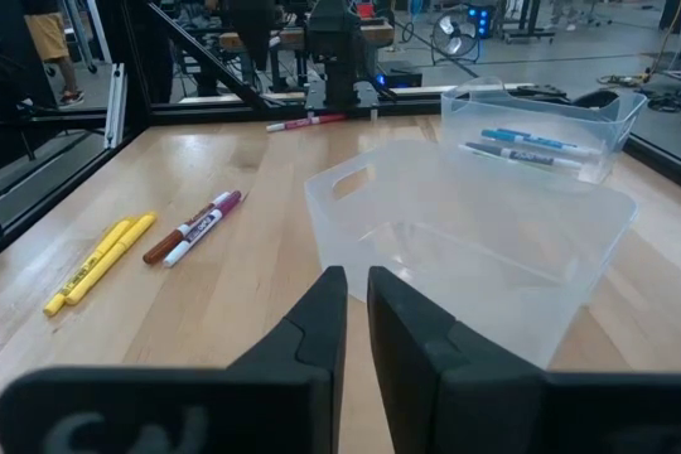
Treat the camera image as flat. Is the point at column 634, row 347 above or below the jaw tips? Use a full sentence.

The point at column 634, row 347 appears below the jaw tips in the camera image.

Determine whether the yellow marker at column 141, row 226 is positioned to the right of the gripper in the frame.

Nope

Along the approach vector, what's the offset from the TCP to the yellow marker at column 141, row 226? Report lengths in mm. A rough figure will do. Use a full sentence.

The yellow marker at column 141, row 226 lies ahead of the gripper tips, along the gripper axis, by 295 mm.

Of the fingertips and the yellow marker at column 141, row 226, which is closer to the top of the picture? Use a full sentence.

The yellow marker at column 141, row 226 is nearer the top of the picture than the fingertips.

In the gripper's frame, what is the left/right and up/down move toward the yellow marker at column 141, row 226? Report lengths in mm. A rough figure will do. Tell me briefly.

It's 191 mm left and 91 mm down.

